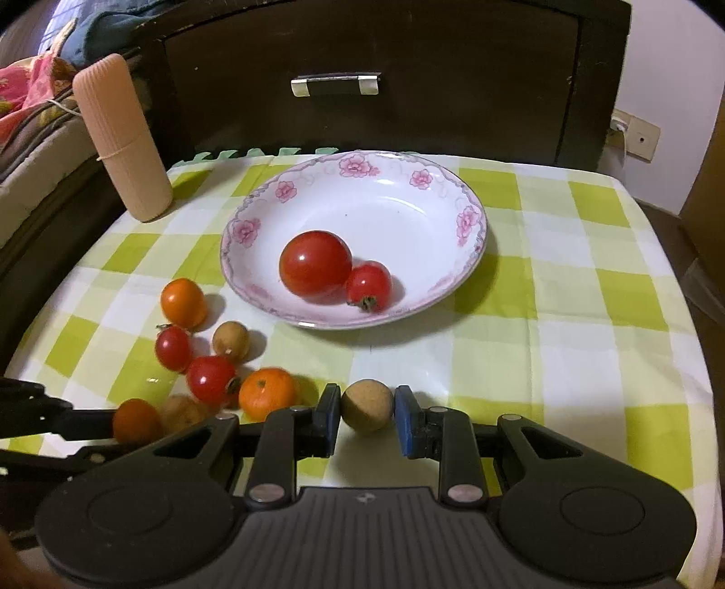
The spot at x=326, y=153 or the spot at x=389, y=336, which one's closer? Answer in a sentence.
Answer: Comparing the spot at x=389, y=336 and the spot at x=326, y=153, the smaller distance from the camera belongs to the spot at x=389, y=336.
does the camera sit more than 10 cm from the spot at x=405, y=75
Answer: Yes.
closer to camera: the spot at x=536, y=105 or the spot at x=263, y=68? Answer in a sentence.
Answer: In the comparison between the spot at x=536, y=105 and the spot at x=263, y=68, the closer to the camera is the spot at x=536, y=105.
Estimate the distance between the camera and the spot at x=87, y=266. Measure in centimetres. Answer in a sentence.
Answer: In camera coordinates, the spot at x=87, y=266 has a depth of 26.9 cm.
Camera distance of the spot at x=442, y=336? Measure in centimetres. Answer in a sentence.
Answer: Seen from the camera, the spot at x=442, y=336 lies at a depth of 19.6 cm.
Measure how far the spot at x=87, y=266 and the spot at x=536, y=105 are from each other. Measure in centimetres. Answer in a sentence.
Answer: A straight line from the spot at x=87, y=266 to the spot at x=536, y=105 would be 48.1 cm long.
